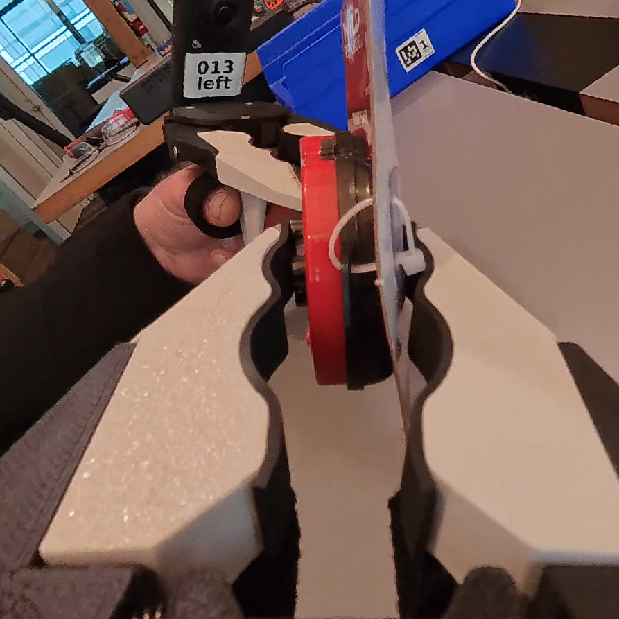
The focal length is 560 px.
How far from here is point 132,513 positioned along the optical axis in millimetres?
70

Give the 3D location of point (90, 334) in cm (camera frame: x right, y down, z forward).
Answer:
(-17.1, 1.7, 46.0)

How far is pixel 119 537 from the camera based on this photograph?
0.220ft

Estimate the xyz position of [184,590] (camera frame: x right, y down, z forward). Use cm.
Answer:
(-1.3, 2.9, 6.1)

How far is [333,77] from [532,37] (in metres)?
0.212

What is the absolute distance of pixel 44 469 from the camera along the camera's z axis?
0.247ft

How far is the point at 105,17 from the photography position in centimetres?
470.3

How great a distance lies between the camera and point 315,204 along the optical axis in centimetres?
12.0

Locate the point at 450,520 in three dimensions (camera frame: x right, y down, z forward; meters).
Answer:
(0.018, 0.026, 0.070)

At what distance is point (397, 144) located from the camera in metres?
0.543

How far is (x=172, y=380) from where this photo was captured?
3.45 inches

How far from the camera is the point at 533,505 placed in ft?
0.220

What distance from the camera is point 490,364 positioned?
3.45 inches
